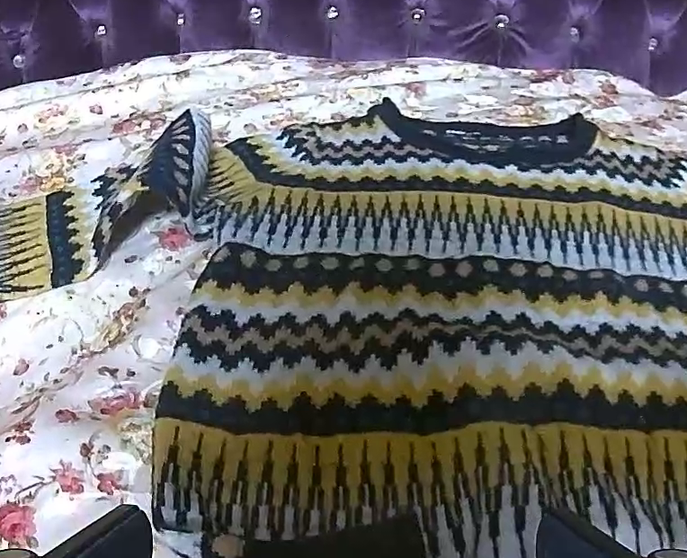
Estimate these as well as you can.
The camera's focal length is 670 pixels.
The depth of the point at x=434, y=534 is 26 centimetres.
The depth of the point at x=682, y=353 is 33 centimetres.
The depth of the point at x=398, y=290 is 38 centimetres.
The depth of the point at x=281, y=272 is 38 centimetres.
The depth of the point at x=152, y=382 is 32 centimetres.
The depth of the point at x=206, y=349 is 33 centimetres.
